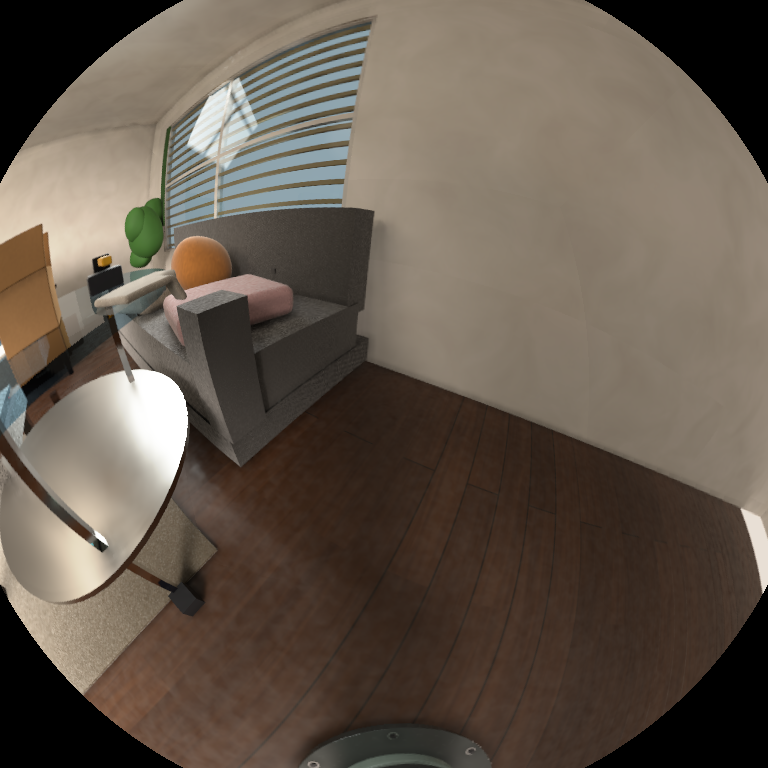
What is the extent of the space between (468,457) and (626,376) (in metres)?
0.944

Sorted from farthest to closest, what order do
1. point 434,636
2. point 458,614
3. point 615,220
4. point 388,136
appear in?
point 388,136 > point 615,220 > point 458,614 > point 434,636

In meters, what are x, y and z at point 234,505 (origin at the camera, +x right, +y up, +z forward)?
(-0.514, -0.417, 0.728)

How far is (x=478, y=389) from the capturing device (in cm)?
136.6

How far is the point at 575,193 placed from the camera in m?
0.682

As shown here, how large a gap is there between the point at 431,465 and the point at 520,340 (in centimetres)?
72.7

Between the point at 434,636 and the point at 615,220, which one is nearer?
the point at 434,636

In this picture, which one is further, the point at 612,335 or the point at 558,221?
the point at 612,335

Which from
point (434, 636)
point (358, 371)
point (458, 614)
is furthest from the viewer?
point (358, 371)

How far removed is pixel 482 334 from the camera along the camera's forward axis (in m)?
1.214

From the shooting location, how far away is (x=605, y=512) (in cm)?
79.2

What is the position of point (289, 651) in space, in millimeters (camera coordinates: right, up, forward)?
(-245, -693, 387)

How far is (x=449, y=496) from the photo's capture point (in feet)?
2.904

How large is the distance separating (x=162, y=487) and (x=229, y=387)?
0.350m

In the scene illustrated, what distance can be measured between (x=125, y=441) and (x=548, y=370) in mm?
1670

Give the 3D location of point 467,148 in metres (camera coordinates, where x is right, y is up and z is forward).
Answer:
(0.372, 1.049, 0.785)

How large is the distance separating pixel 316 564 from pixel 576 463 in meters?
1.270

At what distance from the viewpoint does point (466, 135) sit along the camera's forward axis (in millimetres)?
748

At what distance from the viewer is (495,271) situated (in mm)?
1038

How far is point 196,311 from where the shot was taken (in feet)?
1.634

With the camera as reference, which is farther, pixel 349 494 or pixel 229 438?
pixel 349 494

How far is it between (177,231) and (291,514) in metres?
2.461

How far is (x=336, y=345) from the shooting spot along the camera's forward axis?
119.9 centimetres
